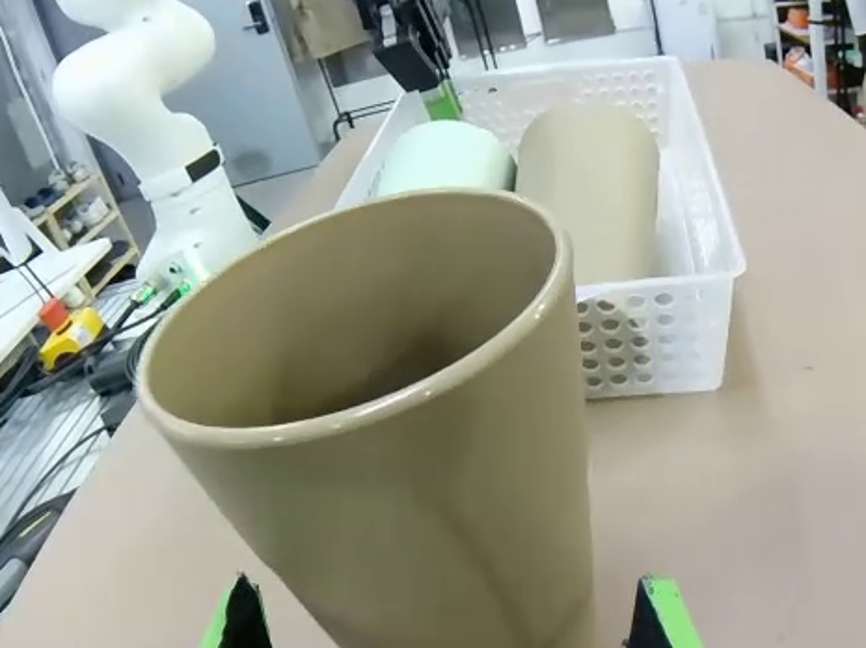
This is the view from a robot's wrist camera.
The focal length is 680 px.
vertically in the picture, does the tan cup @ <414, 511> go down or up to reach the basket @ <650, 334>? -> Up.
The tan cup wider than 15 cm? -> No.
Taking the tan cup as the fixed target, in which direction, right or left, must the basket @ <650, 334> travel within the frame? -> Left.
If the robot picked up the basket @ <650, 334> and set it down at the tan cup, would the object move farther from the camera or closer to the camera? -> Closer.
